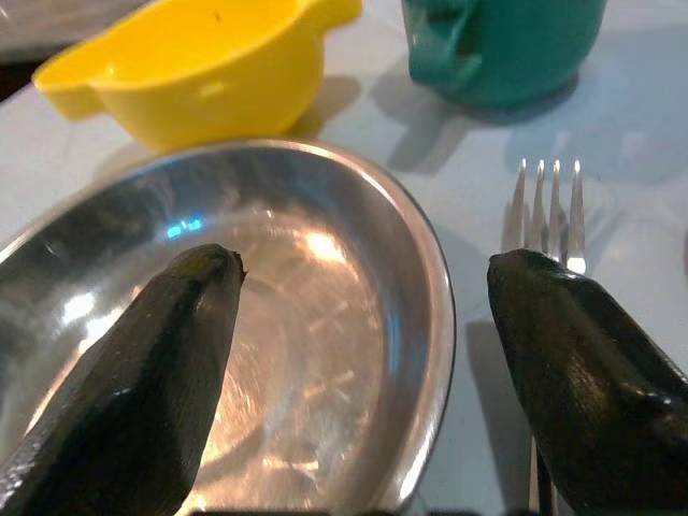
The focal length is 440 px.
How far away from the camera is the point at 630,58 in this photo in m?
0.18

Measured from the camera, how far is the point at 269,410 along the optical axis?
120 mm

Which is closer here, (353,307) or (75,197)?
(353,307)

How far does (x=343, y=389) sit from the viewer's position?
11.8 cm

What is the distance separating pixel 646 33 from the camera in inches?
7.62

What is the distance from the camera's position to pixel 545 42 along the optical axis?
14.6cm

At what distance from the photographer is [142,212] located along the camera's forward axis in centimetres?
16.5

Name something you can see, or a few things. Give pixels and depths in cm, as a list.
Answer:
- fork (555, 228): 13.4 cm

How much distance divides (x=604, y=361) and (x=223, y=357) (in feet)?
0.24

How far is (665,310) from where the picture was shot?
106mm

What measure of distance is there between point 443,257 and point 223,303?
48 mm

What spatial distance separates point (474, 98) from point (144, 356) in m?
0.15

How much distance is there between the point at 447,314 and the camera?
0.09 m

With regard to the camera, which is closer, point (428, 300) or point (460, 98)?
point (428, 300)

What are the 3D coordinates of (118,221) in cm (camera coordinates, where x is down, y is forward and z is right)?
(-1.1, 16.4, -8.5)

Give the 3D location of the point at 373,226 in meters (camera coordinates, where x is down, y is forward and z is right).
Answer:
(-0.008, 0.127, 0.008)

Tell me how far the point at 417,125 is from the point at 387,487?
15.4 centimetres

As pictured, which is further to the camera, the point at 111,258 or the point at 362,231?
the point at 111,258
